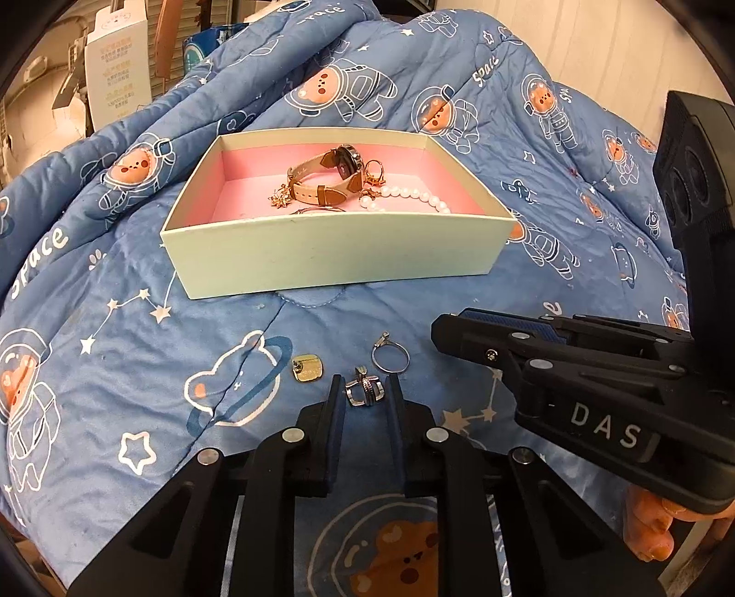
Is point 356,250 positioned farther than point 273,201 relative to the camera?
No

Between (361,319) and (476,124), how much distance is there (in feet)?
1.054

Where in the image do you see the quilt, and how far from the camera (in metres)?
[138,367], 0.105 metres

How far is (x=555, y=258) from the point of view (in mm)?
213

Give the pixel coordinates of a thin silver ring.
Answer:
(390,357)

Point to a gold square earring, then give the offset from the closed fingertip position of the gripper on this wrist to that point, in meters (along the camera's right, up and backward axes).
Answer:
(308, 368), offset (-0.027, 0.007, 0.003)

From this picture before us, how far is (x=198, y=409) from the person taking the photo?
0.342ft

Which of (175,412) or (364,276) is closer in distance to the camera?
(175,412)

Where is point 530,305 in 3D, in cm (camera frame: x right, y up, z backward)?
(11.3, 0.3, -17.2)

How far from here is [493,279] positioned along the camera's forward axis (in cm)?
18.3

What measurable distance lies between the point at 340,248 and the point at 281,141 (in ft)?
0.492

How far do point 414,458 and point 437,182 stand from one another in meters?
0.234

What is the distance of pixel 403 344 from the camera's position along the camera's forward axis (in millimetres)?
144

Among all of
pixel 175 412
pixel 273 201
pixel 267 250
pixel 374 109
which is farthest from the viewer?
pixel 374 109

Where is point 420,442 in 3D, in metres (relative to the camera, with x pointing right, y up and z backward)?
(0.016, -0.040, -0.077)

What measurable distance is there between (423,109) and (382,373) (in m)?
0.299

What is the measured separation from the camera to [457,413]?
12.2cm

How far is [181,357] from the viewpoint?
117mm

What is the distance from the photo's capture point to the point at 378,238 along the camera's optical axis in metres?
0.140

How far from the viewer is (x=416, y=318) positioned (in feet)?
0.510

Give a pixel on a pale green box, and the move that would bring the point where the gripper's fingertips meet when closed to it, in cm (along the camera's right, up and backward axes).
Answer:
(330, 257), offset (-1.9, 6.1, -1.3)
